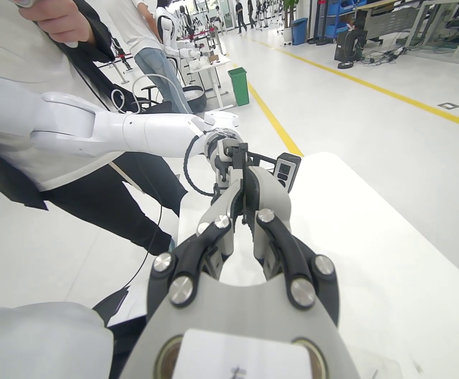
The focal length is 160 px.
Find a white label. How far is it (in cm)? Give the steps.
Position in the image: (208, 354)
Endpoints: (179, 354), (308, 354)
Size in pixels = 308 − 179 = 129 px
Real size ≈ 3.7 cm
Distance from the camera = focal length × real size ÷ size in pixels = 160 × 3.7 ÷ 129 = 4.6 cm
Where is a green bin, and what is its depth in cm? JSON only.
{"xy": [238, 76], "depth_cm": 237.8}
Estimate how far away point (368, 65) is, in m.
2.770
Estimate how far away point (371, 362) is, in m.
0.261
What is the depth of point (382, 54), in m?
2.819
